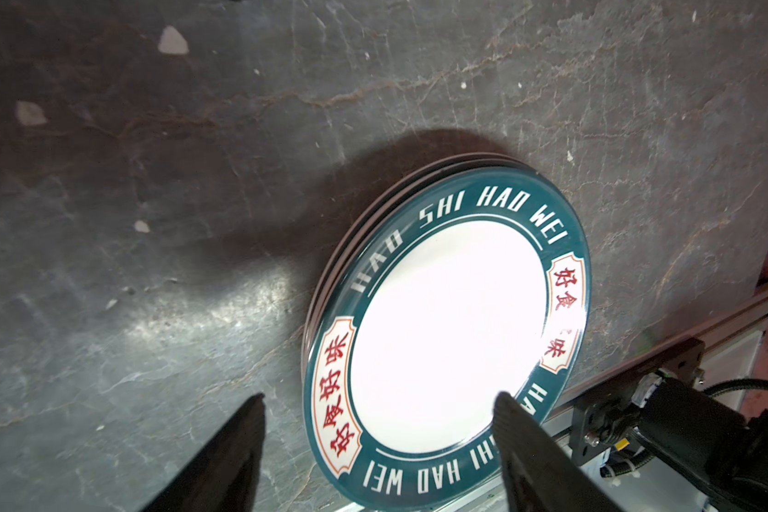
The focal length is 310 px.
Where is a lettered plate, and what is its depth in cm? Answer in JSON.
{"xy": [454, 306], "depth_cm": 17.9}
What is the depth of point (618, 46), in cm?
19.6
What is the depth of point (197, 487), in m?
0.06
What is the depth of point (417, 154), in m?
0.16
